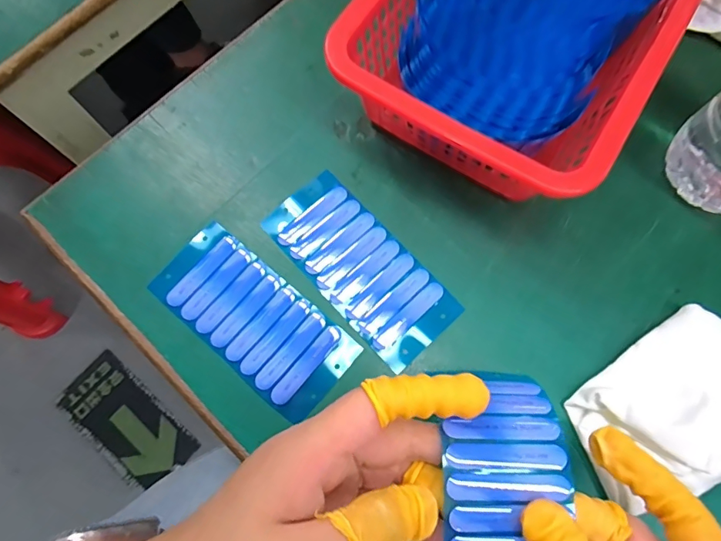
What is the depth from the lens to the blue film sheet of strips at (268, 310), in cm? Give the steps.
Opposite edges: (179, 250), (331, 388)
Real span across the line of sight ~ 11.5 cm
Apparent span = sqrt((331 - 179)**2 + (388 - 250)**2) = 205 px
Focal length ~ 470 px
Distance from the camera = focal length * real span / apparent span = 470 * 11.5 / 205 = 26.4 cm
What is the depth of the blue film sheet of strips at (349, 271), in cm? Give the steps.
Opposite edges: (289, 196), (433, 342)
Real span across the line of sight ~ 12.0 cm
Apparent span = sqrt((433 - 289)**2 + (342 - 196)**2) = 205 px
Distance from the camera = focal length * real span / apparent span = 470 * 12.0 / 205 = 27.5 cm
